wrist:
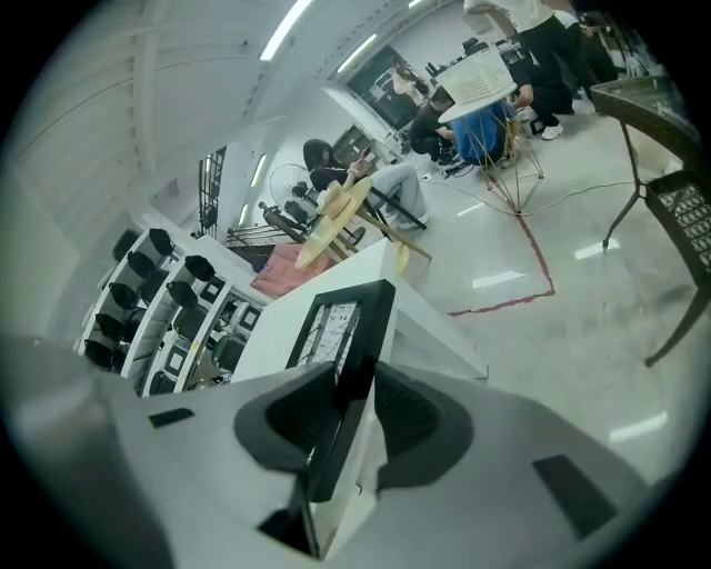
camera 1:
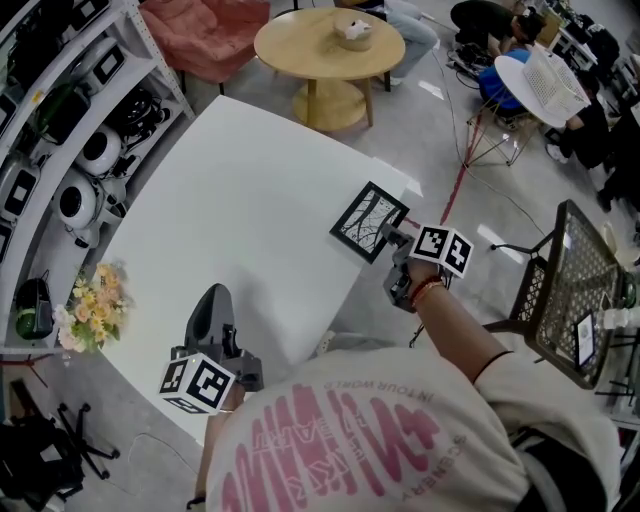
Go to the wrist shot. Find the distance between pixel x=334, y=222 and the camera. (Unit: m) 0.72 meters or so.
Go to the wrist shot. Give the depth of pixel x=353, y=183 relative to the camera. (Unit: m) That's 1.18 meters.
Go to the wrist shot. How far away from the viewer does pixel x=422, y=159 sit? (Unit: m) About 2.25 meters from the camera.
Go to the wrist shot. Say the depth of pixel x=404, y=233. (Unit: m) I'd say 1.57 meters.
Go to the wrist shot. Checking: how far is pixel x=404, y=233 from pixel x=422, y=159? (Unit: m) About 1.75 meters apart.
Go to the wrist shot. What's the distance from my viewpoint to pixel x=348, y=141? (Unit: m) It's about 3.02 meters away.
